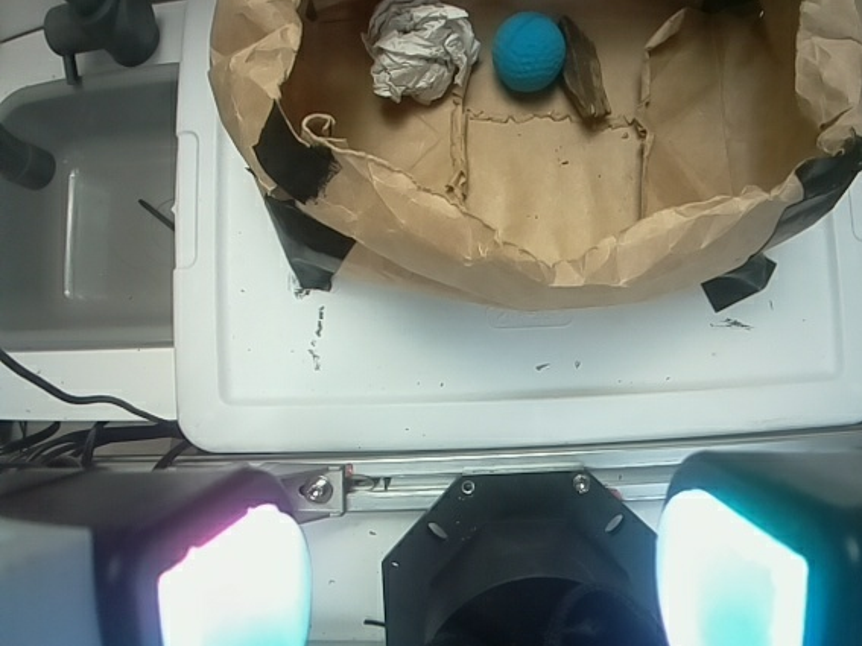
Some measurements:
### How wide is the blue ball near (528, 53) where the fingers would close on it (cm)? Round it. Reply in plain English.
The width of the blue ball near (528, 53) is 4 cm.

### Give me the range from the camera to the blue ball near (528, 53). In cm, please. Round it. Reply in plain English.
Along the camera's viewing axis, the blue ball near (528, 53) is 26 cm out.

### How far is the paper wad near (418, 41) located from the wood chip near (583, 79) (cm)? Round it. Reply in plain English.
In the real scene, the paper wad near (418, 41) and the wood chip near (583, 79) are separated by 9 cm, point to point.

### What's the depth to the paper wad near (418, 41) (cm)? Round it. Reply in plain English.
The depth of the paper wad near (418, 41) is 26 cm.

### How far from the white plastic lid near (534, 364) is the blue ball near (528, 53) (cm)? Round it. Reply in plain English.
The blue ball near (528, 53) and the white plastic lid near (534, 364) are 17 cm apart.

